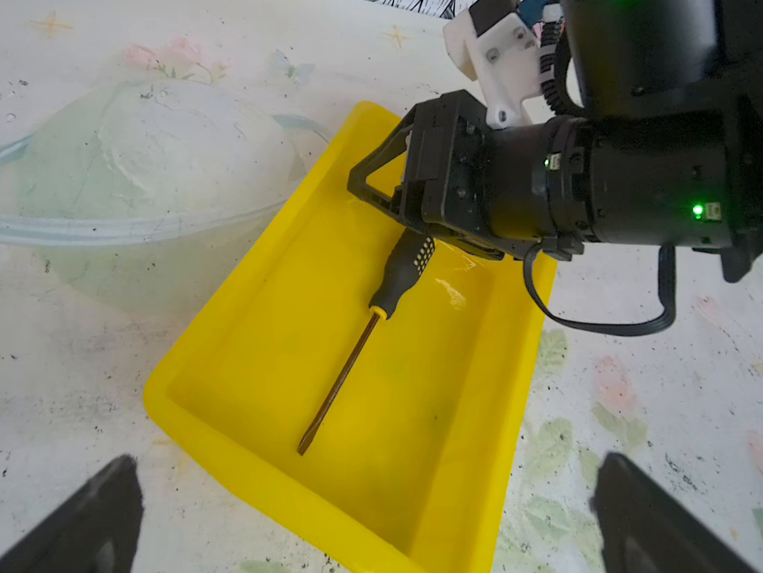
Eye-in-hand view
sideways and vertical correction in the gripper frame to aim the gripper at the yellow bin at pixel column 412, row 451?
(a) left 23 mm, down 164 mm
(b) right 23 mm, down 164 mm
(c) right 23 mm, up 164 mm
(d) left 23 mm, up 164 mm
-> b
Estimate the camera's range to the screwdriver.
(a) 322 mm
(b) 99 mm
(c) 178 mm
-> a
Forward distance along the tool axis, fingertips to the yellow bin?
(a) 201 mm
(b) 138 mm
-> b
